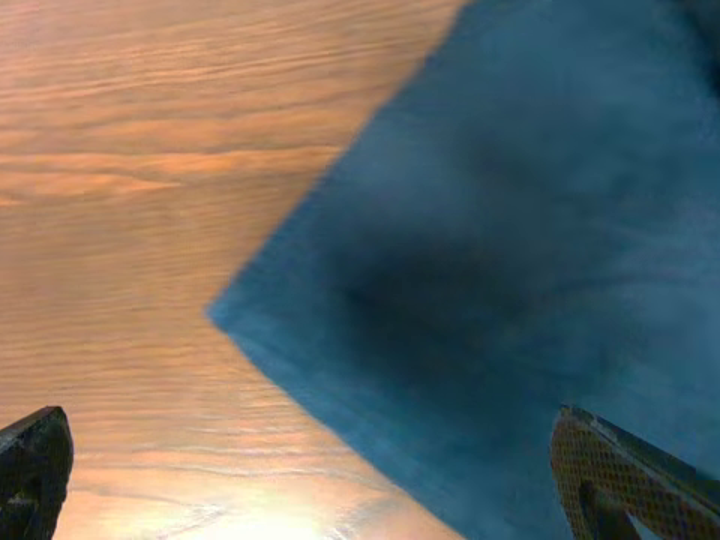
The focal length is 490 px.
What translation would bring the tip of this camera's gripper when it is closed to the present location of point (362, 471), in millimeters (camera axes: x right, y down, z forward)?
(11, 63, 143)

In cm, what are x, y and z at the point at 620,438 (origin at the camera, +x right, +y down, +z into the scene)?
(4.2, 2.8, 8.4)

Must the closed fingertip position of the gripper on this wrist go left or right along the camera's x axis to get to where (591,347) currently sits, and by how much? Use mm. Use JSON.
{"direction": "right", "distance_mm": 118}

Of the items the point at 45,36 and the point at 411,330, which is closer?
the point at 411,330

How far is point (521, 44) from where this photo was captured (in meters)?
0.280

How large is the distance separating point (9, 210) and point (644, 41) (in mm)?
373

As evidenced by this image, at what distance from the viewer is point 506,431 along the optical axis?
0.237 meters

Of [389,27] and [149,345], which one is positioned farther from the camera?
[389,27]

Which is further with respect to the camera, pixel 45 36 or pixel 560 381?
pixel 45 36

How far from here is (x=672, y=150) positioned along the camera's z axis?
0.255 m

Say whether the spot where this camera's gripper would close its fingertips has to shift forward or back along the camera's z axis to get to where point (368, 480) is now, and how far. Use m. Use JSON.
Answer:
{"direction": "forward", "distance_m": 0.142}

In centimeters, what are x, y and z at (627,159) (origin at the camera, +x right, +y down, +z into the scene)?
(13.3, -5.5, 25.9)

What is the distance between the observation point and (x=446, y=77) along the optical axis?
290 mm

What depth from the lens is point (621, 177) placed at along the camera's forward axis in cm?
25.8

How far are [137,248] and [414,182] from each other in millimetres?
164

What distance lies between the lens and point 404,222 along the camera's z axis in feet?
0.890

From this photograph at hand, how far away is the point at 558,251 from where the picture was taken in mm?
257

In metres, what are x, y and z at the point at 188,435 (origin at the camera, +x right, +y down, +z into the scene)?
(-0.088, 0.085, 0.241)

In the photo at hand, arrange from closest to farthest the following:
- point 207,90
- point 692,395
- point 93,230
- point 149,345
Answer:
point 692,395, point 149,345, point 93,230, point 207,90

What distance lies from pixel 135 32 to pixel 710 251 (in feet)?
1.181

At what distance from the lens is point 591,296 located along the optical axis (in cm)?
24.7

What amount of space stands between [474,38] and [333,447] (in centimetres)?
24.1

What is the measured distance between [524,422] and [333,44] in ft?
0.815

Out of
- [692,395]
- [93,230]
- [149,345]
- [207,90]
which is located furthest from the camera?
[207,90]

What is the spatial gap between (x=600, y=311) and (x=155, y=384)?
22.6cm

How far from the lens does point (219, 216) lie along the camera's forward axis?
278 millimetres

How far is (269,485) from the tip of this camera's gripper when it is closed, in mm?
161
